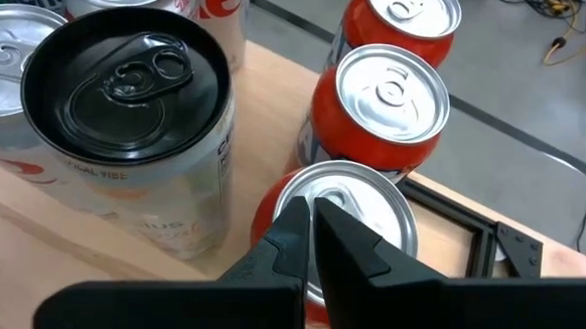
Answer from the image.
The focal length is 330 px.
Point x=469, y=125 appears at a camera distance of 160.3 centimeters.
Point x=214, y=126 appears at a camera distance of 9.0 centimeters.
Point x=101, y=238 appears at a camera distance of 34.6 centimeters.
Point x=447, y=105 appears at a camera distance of 14.9 centimeters.
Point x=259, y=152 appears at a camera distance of 25.9 centimeters.
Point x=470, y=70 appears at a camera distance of 174.4 centimeters.
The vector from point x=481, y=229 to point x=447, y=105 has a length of 33.1 centimeters.
